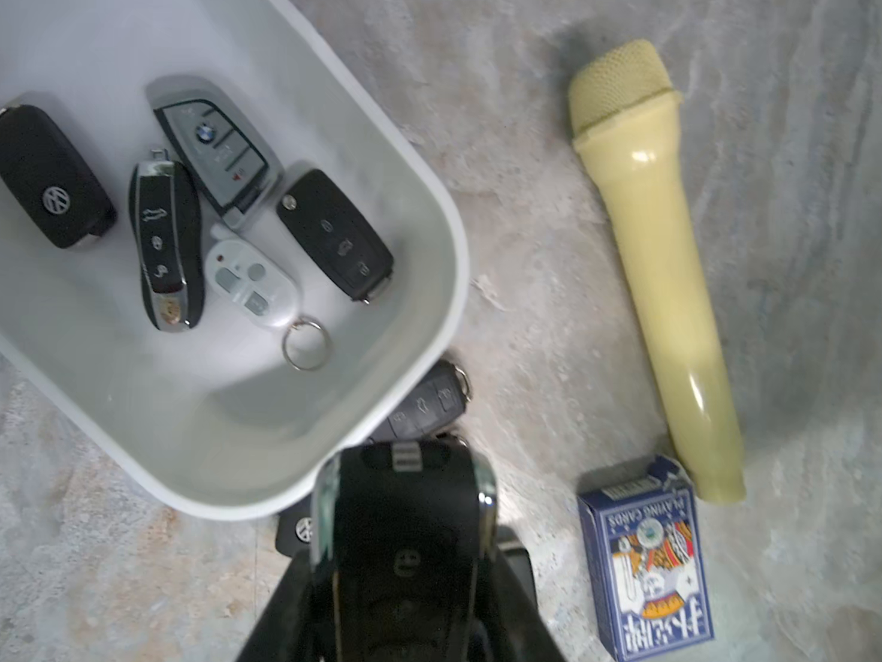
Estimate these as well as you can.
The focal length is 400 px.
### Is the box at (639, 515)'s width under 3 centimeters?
no

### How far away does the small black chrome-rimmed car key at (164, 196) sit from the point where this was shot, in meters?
0.194 meters

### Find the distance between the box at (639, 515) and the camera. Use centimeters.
22.7 centimeters

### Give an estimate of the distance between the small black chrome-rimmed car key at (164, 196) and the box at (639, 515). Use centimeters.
29.6 centimeters

